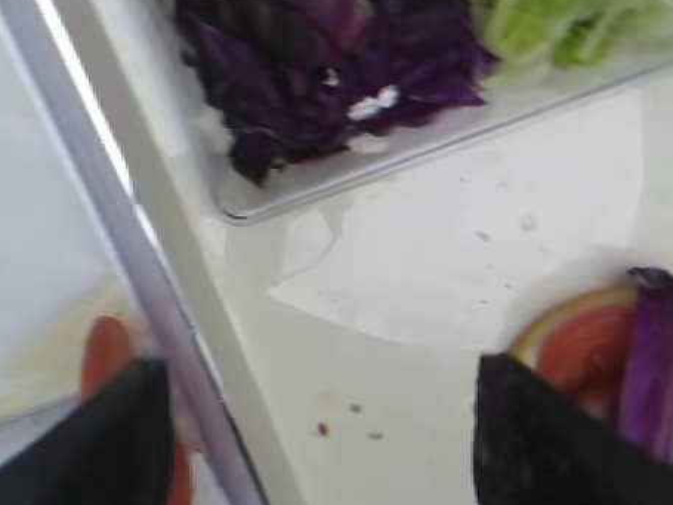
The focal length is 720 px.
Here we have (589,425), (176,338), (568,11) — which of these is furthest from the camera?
(176,338)

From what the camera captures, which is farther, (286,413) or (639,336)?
(286,413)

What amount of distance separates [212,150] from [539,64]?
112 mm

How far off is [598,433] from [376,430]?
0.20m

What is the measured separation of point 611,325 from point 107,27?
0.651 ft

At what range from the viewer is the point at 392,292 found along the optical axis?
270 mm

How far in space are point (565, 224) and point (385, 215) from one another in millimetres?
67

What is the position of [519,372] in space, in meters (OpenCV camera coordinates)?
(0.027, 0.018, 0.110)

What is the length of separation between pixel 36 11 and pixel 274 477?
0.616 ft

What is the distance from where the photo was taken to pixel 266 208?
258 mm

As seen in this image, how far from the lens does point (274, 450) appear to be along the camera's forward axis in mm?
281

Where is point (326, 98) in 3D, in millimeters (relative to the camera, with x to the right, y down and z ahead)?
(-3, -49, 231)

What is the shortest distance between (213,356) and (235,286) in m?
0.03

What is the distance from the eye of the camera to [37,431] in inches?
10.71

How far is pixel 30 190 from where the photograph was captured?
249mm

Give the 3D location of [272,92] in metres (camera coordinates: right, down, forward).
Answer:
(-0.020, -0.050, 0.227)

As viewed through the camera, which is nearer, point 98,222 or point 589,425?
point 589,425

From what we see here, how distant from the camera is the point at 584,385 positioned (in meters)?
0.26

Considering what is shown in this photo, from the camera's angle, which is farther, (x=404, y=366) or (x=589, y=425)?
(x=404, y=366)

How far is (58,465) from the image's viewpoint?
8.3 cm

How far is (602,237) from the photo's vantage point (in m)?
0.27

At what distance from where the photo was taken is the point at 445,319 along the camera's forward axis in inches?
10.83

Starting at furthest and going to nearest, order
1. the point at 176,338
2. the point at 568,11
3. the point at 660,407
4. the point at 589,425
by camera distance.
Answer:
1. the point at 176,338
2. the point at 660,407
3. the point at 568,11
4. the point at 589,425
